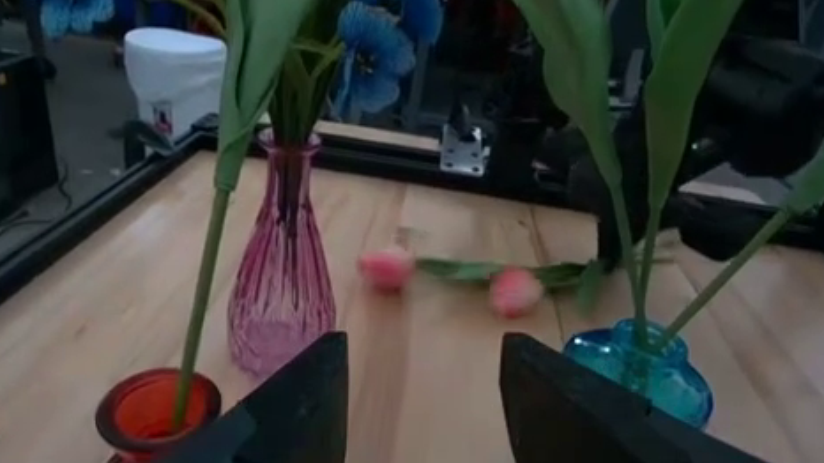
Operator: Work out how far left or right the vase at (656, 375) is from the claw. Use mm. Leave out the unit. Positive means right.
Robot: 119
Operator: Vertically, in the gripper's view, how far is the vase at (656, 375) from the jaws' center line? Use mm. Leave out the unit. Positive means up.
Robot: -85
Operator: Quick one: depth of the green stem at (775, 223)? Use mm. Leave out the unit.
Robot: 250
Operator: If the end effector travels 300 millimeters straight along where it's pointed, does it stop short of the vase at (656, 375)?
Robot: no
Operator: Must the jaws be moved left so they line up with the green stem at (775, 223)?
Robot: no
